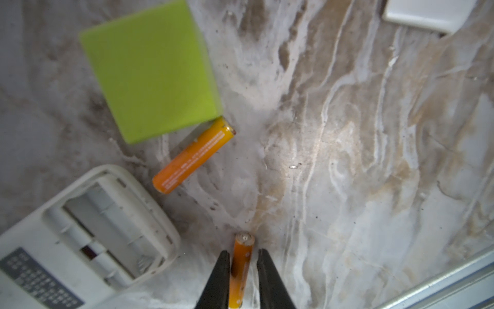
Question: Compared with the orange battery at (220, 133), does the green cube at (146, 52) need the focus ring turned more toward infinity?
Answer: no

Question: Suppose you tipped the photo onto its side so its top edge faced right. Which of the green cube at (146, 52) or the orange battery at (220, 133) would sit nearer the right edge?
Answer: the green cube

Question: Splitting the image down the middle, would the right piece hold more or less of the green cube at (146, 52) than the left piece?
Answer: less

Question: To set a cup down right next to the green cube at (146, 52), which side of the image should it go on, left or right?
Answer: left

